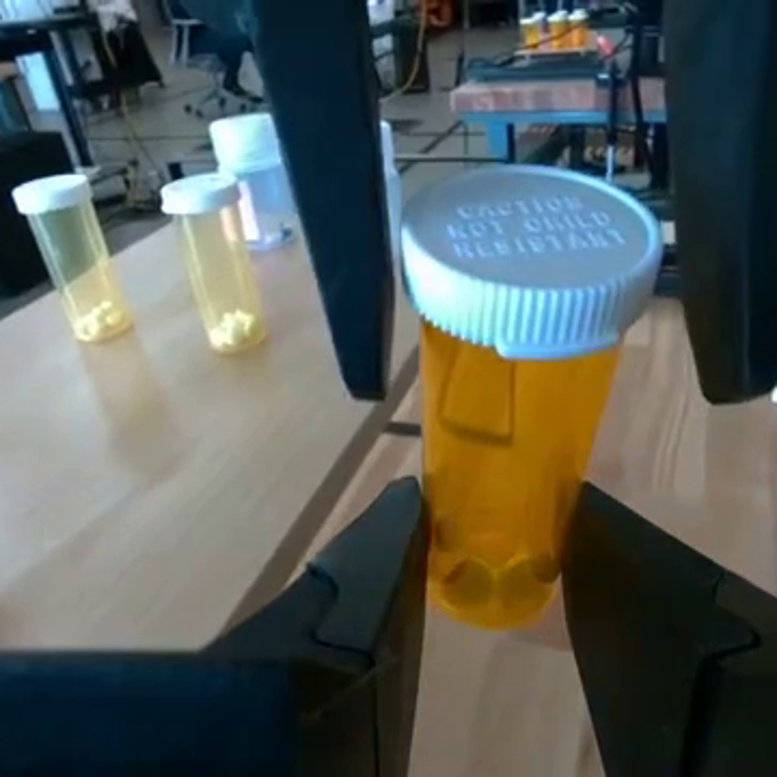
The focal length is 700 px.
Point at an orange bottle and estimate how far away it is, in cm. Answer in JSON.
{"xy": [521, 389], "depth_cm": 7.6}
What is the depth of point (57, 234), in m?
0.272
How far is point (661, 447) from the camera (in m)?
0.435
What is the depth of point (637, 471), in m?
0.419
